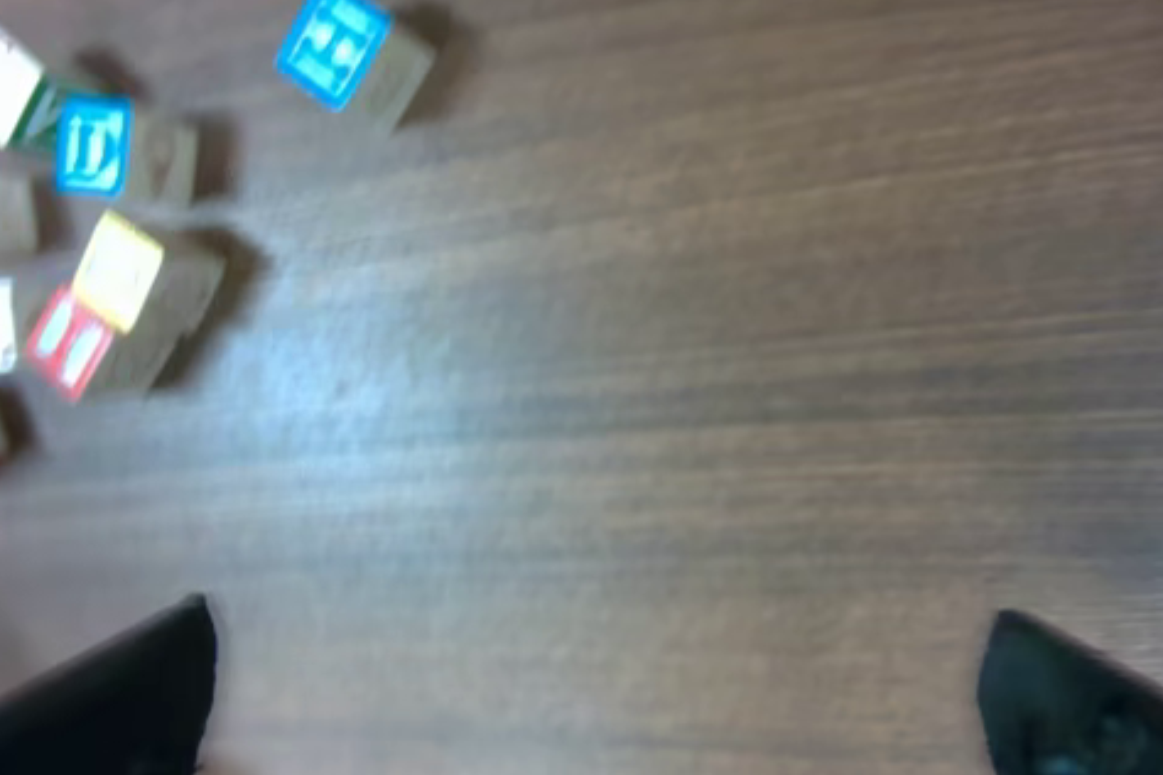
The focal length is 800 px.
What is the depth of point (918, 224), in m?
0.224
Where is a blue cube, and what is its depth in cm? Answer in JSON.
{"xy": [342, 28], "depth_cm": 23.7}
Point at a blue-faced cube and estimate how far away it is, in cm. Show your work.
Position in the image: (96, 116)
Endpoints: (90, 194), (97, 98)
Span in the image = sqrt((97 - 90)**2 + (194 - 98)**2) = 96 px
Physical span ~ 3.1 cm
Distance from the camera = focal length * physical span / span in the image = 800 * 3.1 / 96 = 25.8 cm
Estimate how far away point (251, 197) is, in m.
0.283
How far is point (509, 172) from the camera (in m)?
0.257
